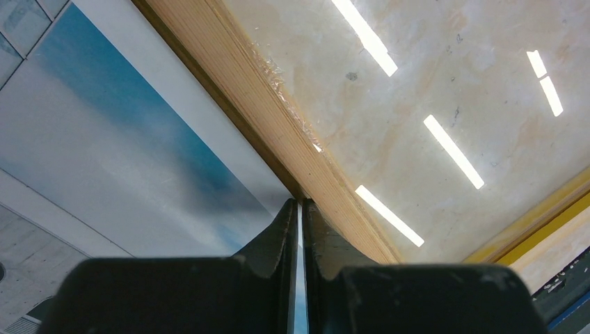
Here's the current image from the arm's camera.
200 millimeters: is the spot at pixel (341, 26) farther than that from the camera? Nope.
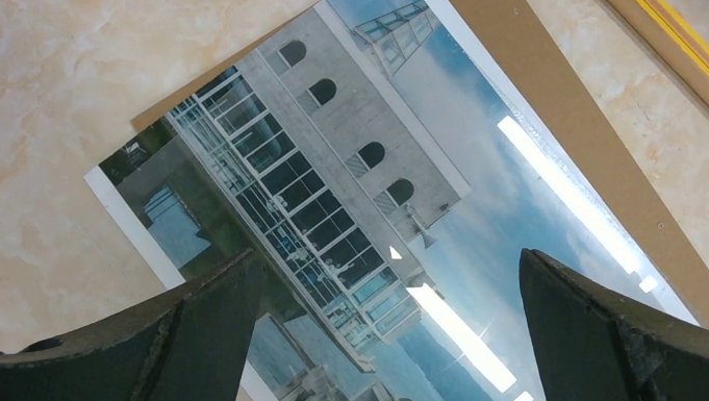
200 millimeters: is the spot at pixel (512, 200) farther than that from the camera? Yep.
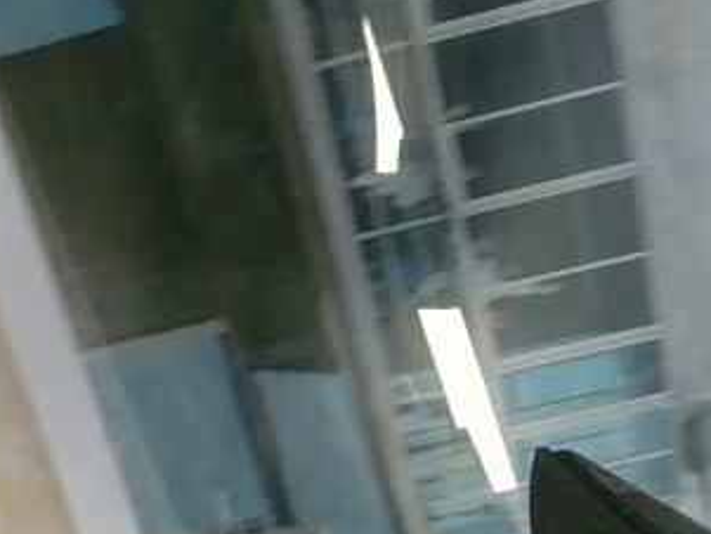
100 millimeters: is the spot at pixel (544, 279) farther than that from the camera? Yep.
